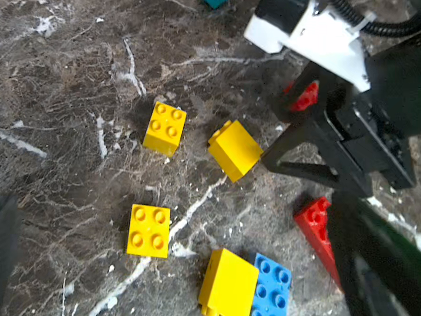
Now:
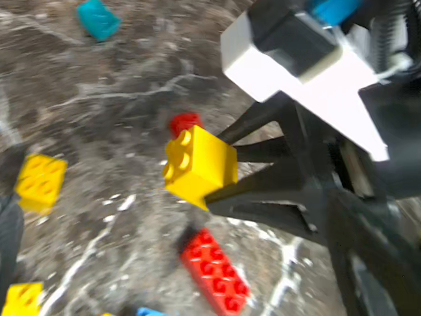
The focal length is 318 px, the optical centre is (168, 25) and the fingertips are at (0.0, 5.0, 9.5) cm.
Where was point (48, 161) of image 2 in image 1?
[172, 109]
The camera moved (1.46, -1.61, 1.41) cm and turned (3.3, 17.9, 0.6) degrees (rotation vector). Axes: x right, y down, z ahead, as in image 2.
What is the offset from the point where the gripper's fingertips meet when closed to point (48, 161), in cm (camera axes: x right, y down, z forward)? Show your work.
Match in image 1: (172, 109)
Lens distortion: small, but non-square pixels can throw off triangulation
Depth by eye ≈ 27.4 cm
Right of the camera ≈ -10.3 cm
Down from the camera ≈ 11.0 cm
From the fingertips = (right, down, depth) − fingertips = (-10.3, 11.0, 27.4) − (0.0, 5.0, 9.5) = (-10.3, 6.0, 17.9) cm
Between the fingers? no
